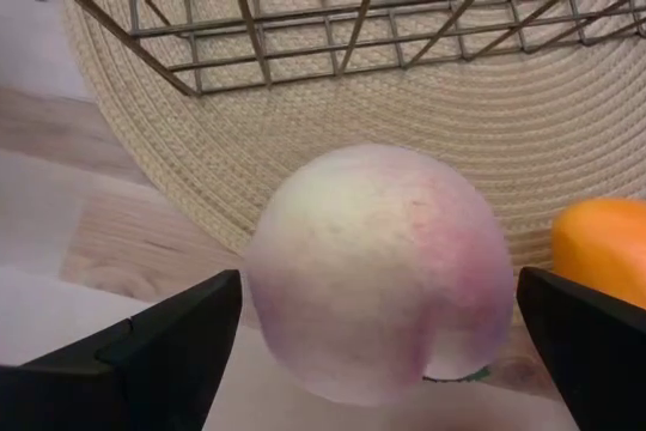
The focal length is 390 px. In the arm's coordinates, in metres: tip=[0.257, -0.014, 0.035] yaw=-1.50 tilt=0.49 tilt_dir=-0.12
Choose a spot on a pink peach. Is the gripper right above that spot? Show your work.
Pink peach: at (378, 275)
Spot straight below the gripper: (380, 287)
Offset right in the picture: about -0.003 m
Offset up in the picture: about 0.003 m
Picture right, in the arm's axes = (cos(yaw), sin(yaw)) = (cos(-1.50), sin(-1.50)) = (0.071, -0.997)
Picture up, in the arm's axes = (-sin(yaw), cos(yaw)) = (0.997, 0.071)
Move = offset right * picture right + offset up * picture up = -0.003 * (0.071, -0.997) + 0.003 * (0.997, 0.071) = (0.003, 0.003) m
New position = tip + move = (0.257, -0.014) + (0.003, 0.003) = (0.260, -0.011) m
Distance to move = sqrt(0.003^2 + 0.003^2) = 0.004 m
Lined up (within 0.02 m)? 0.004 < 0.02, so yes
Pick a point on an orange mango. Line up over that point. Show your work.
Orange mango: at (639, 263)
Spot straight below the gripper: (380, 287)
Offset right in the picture: about 0.078 m
Offset up in the picture: about 0.007 m
Picture right, in the arm's axes = (cos(yaw), sin(yaw)) = (cos(-1.50), sin(-1.50)) = (0.071, -0.997)
Picture up, in the arm's axes = (-sin(yaw), cos(yaw)) = (0.997, 0.071)
Move = offset right * picture right + offset up * picture up = 0.078 * (0.071, -0.997) + 0.007 * (0.997, 0.071) = (0.013, -0.077) m
New position = tip + move = (0.257, -0.014) + (0.013, -0.077) = (0.270, -0.091) m
Distance to move = sqrt(0.013^2 + (-0.077)^2) = 0.078 m
Lined up before moving (within 0.02 m)? 0.078 >= 0.02, so no
